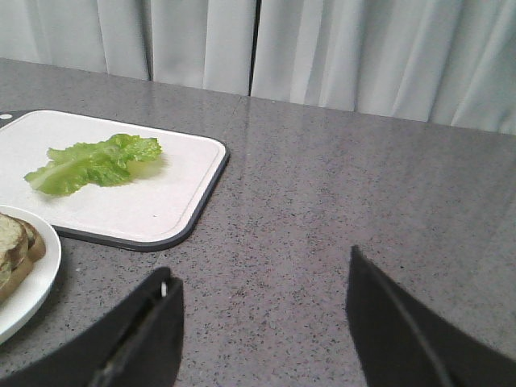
> Along the approach axis, how far is the bread at column 22, row 245 ahead of the jaws? Measure in inches.
7.5 inches ahead.
> Along the approach axis, how far is the plate at column 20, row 306 ahead of the jaws? Measure in inches.
6.1 inches ahead.
> Along the approach axis, how far is the lettuce at column 99, row 163 ahead of the jaws? Measure in inches.
13.8 inches ahead.
> quick one: wrist camera frame, up or down for the fingers to point at the plate at column 20, row 306
Down, toward the plate at column 20, row 306.
> Do we move right or left to line up with the lettuce at column 99, row 163?
Left for the lettuce at column 99, row 163.
> By how much, and which way, is the plate at column 20, row 306 off to the side of the gripper? Measure in inches.
It's 7.3 inches left.
